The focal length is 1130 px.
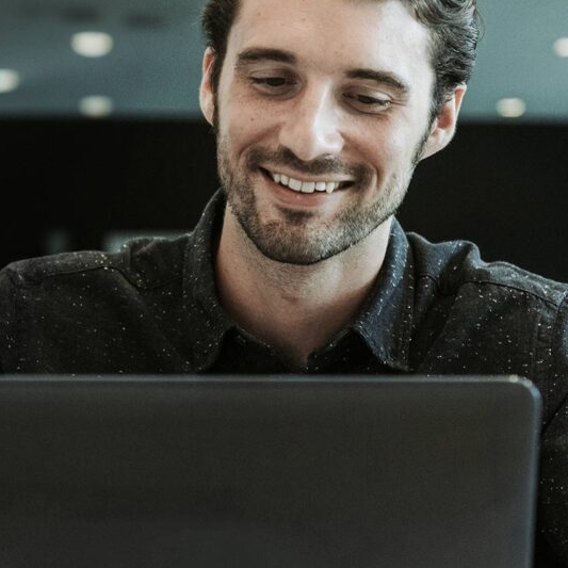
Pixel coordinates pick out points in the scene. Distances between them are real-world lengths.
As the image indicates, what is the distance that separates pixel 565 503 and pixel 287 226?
45 cm

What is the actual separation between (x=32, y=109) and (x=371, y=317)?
8.11 feet

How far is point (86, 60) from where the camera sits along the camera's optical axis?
361cm

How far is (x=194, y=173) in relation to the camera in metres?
3.53

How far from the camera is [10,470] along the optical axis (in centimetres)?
68

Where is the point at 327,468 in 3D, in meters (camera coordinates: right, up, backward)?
(0.03, -0.11, -0.68)

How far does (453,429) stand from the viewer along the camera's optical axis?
2.23ft

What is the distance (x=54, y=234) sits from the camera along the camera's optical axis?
3.59 m

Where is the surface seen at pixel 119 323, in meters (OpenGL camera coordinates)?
(-0.21, -0.05, -1.47)

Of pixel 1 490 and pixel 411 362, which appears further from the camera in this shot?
pixel 411 362

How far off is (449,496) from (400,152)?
2.51 ft

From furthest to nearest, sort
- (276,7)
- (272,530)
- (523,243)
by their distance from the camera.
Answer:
(523,243) > (276,7) > (272,530)

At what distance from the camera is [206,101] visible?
5.15 ft

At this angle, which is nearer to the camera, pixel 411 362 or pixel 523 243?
pixel 411 362

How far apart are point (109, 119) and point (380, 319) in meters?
2.35

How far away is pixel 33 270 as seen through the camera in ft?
4.91

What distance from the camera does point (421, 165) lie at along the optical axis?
331 centimetres

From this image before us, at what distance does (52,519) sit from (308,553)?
0.15 m

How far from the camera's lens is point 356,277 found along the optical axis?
1455mm

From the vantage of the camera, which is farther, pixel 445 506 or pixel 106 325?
pixel 106 325

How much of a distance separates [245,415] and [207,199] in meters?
2.86

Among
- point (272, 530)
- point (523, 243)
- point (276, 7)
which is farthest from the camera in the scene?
point (523, 243)

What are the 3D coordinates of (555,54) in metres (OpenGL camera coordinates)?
(0.84, 0.71, -3.48)
